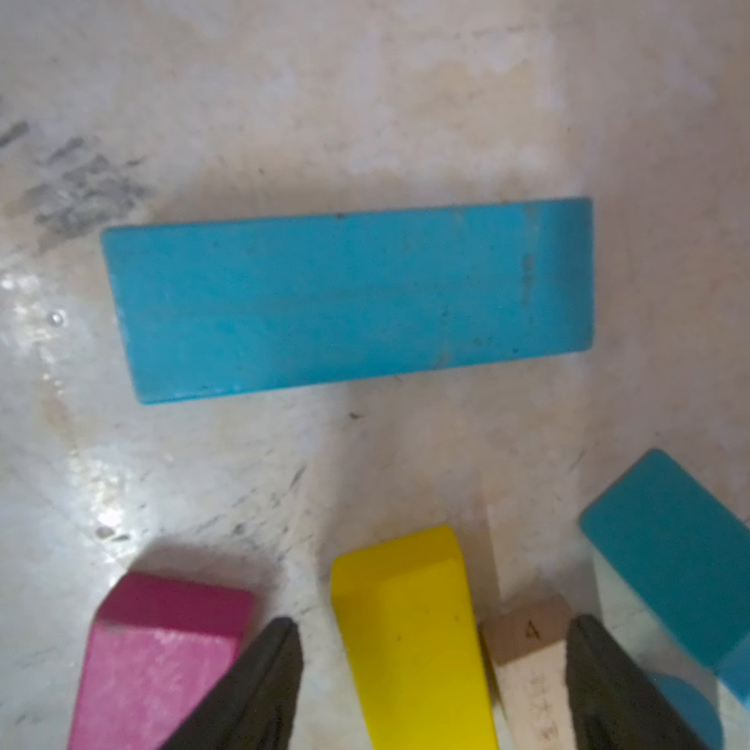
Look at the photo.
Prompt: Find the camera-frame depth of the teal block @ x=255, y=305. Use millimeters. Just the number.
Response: 80

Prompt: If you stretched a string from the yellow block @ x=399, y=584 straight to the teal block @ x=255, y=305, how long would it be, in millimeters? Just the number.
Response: 61

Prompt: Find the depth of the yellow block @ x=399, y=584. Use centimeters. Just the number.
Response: 9.6

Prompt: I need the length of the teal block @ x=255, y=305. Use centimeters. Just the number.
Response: 8.9

